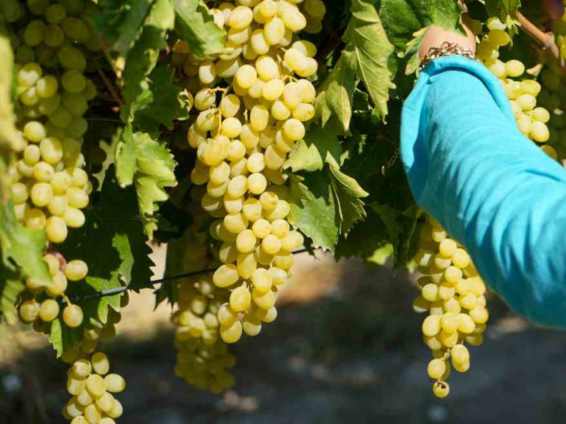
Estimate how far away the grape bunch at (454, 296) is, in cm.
278.3
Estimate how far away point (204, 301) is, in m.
2.963
